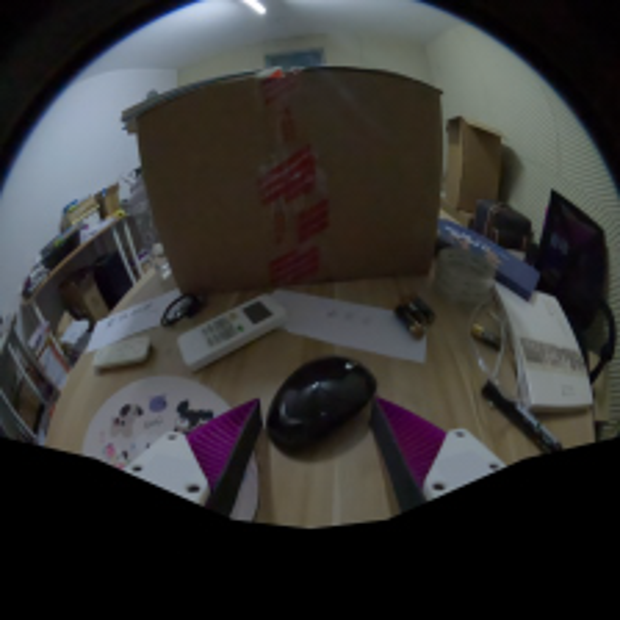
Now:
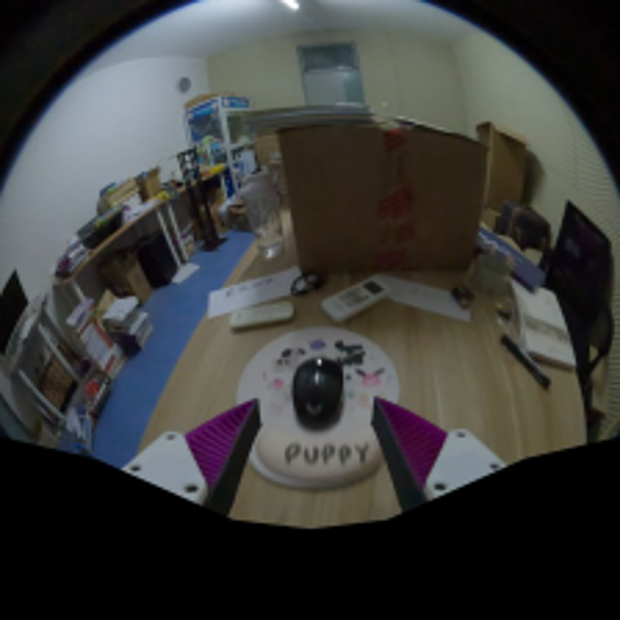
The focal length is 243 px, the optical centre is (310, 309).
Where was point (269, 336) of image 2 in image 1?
[120, 382]
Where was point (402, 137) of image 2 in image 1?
[287, 83]
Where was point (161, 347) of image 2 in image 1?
hidden
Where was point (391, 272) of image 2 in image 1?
[301, 286]
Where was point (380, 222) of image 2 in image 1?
[268, 210]
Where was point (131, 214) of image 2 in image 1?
[87, 233]
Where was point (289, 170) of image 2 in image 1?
[144, 160]
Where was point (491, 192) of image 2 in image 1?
[462, 192]
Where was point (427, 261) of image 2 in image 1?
[357, 265]
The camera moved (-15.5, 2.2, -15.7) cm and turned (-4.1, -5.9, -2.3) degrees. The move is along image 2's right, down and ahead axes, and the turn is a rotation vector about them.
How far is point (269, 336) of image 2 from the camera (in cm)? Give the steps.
In image 1: (120, 382)
Lens distortion: too large to triangulate
Depth ≈ 41.6 cm
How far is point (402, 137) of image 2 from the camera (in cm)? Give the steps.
In image 1: (287, 83)
Lens distortion: too large to triangulate
Depth ≈ 31.7 cm
